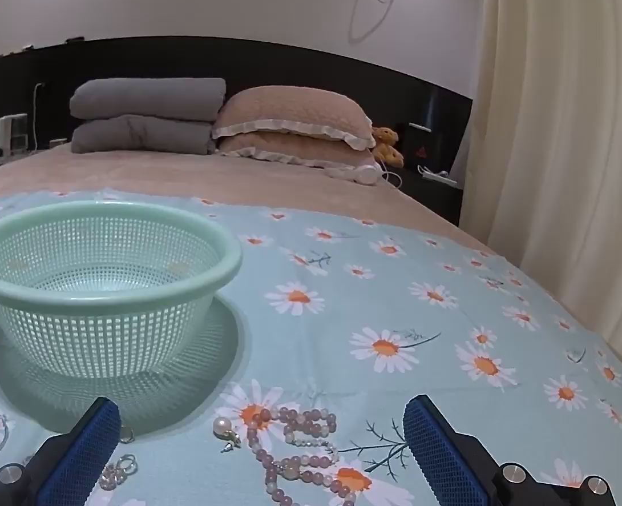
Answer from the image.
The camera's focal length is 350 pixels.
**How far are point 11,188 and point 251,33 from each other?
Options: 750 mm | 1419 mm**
1419 mm

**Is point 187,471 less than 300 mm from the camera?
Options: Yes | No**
Yes

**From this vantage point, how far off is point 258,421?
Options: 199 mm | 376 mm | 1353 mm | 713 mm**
199 mm

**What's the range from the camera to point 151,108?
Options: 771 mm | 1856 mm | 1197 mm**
1197 mm

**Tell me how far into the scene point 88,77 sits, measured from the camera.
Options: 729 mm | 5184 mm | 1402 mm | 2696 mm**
1402 mm

